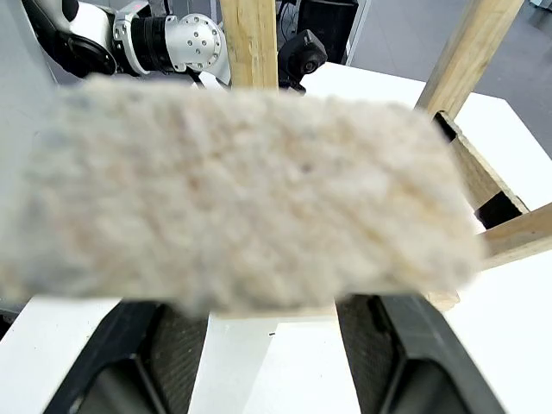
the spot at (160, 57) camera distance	34.0cm
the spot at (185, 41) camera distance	33.2cm
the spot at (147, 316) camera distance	6.1cm
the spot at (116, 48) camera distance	33.2cm
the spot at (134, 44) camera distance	33.1cm
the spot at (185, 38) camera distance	33.0cm
